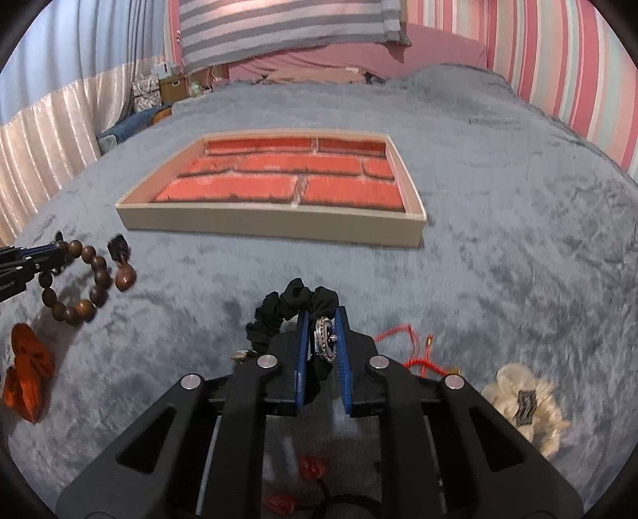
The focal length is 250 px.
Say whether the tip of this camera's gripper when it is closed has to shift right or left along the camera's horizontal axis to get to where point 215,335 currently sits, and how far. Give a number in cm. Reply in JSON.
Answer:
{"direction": "left", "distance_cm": 7.2}

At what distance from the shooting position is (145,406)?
0.350ft

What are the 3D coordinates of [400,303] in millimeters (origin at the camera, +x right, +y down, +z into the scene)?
(60, 36, 172)

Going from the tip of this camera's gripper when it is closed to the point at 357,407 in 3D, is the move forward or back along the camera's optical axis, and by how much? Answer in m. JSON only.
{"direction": "back", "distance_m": 0.065}

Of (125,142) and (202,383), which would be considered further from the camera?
(125,142)

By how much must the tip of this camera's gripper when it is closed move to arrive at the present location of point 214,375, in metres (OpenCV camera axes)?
(-0.067, 0.040, 0.002)

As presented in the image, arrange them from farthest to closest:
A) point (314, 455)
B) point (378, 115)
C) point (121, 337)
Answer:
1. point (378, 115)
2. point (121, 337)
3. point (314, 455)

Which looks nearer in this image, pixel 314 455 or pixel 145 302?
pixel 314 455

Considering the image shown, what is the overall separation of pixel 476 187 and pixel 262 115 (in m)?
0.56

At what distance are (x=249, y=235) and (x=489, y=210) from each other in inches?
11.25

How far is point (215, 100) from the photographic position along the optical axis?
914 millimetres

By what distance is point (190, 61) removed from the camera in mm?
1362

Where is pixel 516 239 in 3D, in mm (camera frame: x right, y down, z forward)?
(225, -17, 214)

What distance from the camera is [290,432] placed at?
0.367 ft

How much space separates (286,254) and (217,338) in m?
0.09

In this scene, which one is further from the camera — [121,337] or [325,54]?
[325,54]

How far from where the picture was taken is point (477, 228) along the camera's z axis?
0.23 metres

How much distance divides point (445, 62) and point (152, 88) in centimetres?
230.5

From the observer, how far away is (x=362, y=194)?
0.911 ft

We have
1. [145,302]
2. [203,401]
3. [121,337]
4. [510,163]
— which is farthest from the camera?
[510,163]

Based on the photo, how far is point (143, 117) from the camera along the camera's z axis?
4.367 ft

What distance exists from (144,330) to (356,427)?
16.2 centimetres

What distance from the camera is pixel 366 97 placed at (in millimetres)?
819

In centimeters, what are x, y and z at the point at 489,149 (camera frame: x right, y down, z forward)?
(37.9, -23.2, 41.4)

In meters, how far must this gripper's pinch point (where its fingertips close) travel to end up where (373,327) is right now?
0.05

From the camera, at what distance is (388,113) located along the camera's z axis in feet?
2.05

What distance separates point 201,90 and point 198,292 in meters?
2.23
